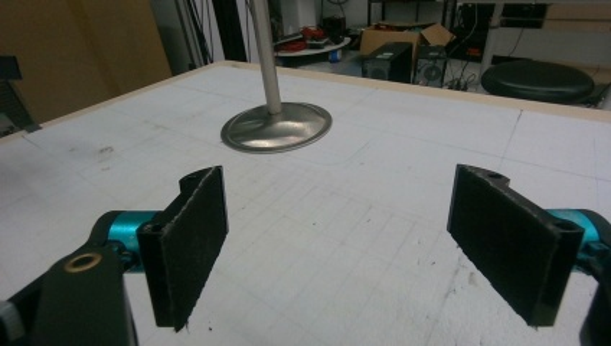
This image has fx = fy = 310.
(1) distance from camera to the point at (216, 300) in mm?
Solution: 206 mm
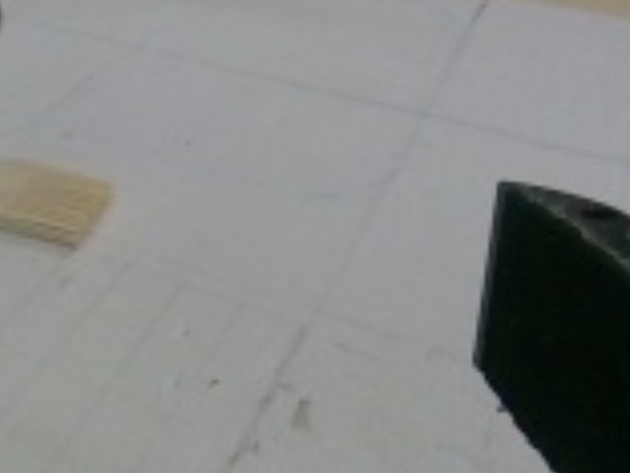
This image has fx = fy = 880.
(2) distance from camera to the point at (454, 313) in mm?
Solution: 271 mm
